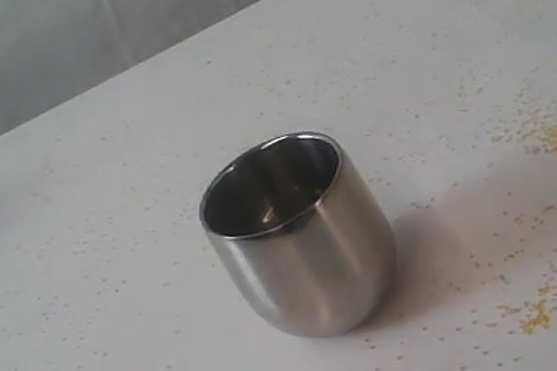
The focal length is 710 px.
- check: width of the small steel cup < 9 centimeters?
[A] No
[B] Yes
- [B]
- What's the depth of the small steel cup in this frame?
[A] 27.8 centimeters
[B] 59.5 centimeters
- [A]
